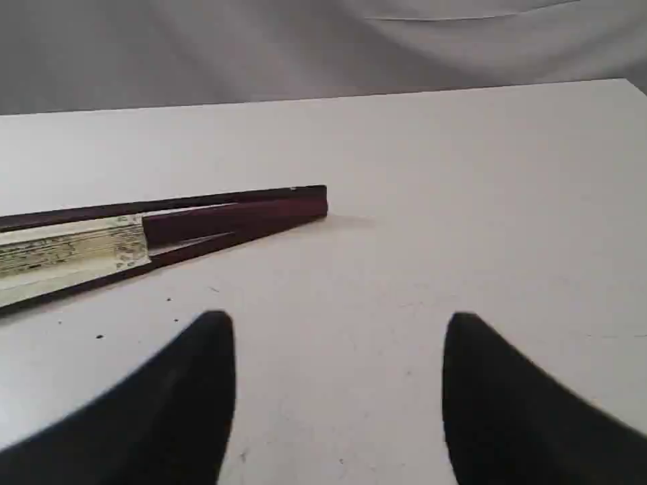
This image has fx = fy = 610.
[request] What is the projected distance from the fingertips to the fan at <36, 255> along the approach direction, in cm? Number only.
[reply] 30.0
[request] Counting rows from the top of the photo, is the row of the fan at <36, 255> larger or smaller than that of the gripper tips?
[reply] smaller
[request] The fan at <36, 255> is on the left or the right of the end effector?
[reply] left
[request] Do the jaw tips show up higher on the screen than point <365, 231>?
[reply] no
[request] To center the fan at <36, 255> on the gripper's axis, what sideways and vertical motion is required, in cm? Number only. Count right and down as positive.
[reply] [-21.5, 11.1]
